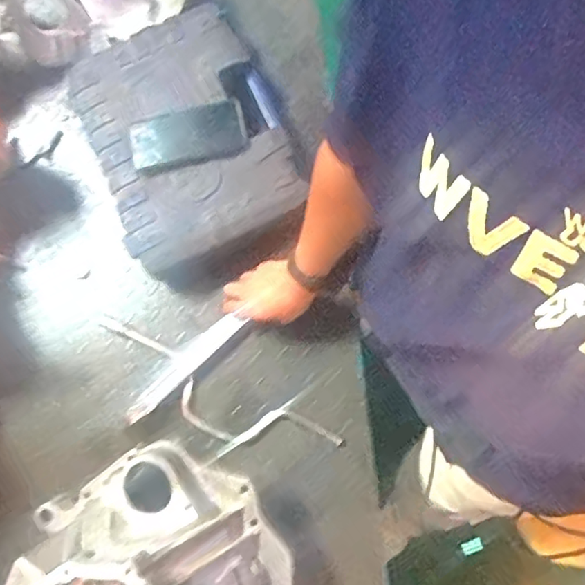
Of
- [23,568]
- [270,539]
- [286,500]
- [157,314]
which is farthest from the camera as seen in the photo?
[157,314]

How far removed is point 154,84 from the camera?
0.78m

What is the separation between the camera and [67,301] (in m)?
0.83

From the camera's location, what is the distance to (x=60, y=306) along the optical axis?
0.82m

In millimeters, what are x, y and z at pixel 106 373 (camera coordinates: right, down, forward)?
(-274, 119, 808)

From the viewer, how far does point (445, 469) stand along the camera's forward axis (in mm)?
724

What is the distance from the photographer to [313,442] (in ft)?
2.52

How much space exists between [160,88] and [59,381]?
1.470 ft

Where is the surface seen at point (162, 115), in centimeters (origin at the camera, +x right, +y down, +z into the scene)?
(-18.5, -25.1, 77.6)

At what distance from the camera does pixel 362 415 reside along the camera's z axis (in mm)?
774

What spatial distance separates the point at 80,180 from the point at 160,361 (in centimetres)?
32.1

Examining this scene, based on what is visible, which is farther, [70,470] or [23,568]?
[70,470]

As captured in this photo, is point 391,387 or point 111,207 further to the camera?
point 111,207

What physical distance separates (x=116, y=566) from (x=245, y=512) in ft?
0.56

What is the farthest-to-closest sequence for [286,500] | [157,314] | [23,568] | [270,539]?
[157,314]
[286,500]
[270,539]
[23,568]

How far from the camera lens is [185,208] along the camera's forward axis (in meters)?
0.76

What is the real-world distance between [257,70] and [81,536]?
0.66m

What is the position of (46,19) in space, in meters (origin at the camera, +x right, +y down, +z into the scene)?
(-0.380, -0.422, 0.847)

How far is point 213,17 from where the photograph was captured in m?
0.81

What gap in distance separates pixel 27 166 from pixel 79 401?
381 millimetres

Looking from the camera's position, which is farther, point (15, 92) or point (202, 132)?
point (15, 92)

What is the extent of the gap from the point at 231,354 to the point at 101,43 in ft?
1.66

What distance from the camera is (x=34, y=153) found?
0.86 meters
